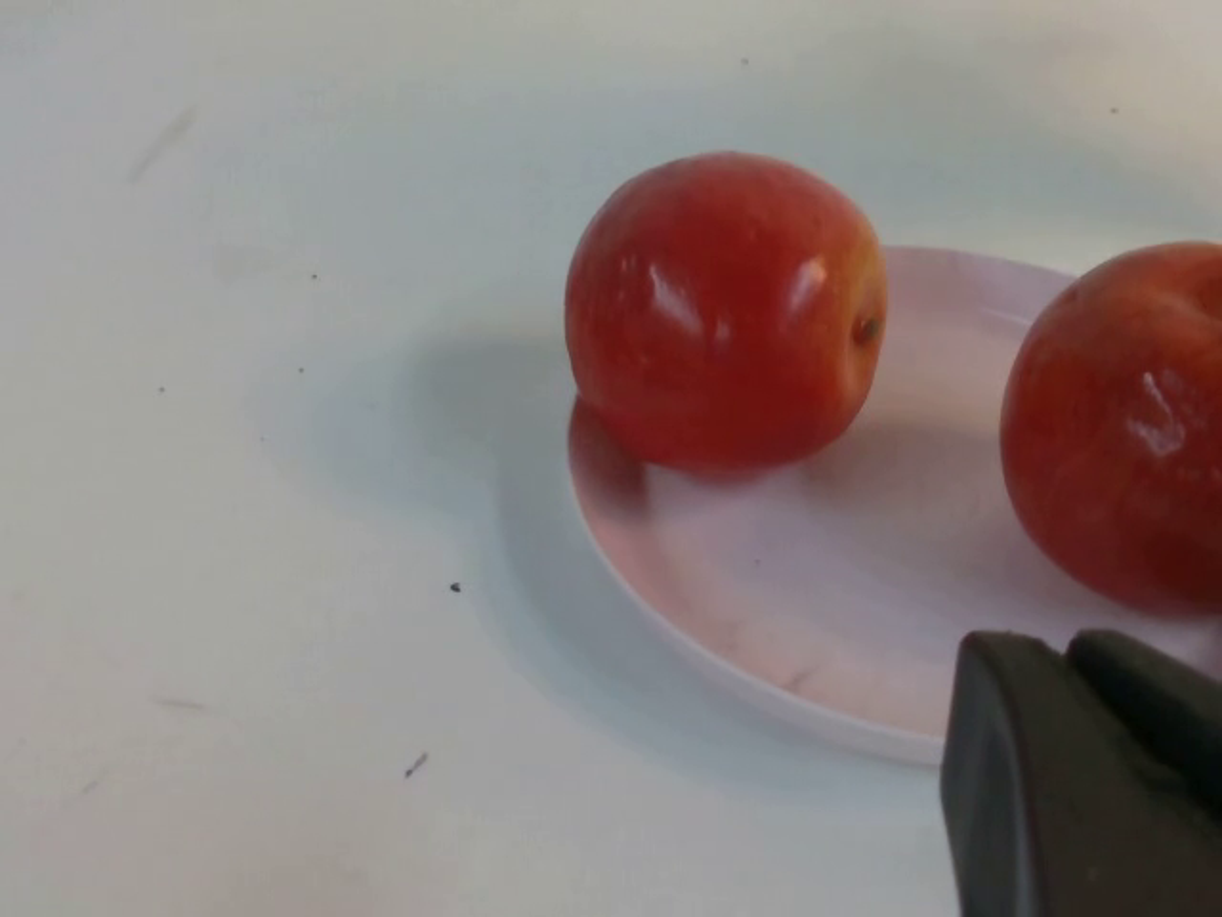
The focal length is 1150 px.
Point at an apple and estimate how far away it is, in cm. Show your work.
Position in the image: (1114, 390)
Endpoints: (1111, 260), (1111, 597)
Size in pixels = 597 - 260 = 337 px
True size ~ 7.4 cm
Depth = focal length * true size / size in pixels = 1150 * 7.4 / 337 = 25.3 cm
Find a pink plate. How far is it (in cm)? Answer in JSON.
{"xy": [821, 583], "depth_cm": 27.6}
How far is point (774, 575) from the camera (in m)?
0.278
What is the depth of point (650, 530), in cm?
28.8
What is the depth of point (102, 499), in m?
0.303
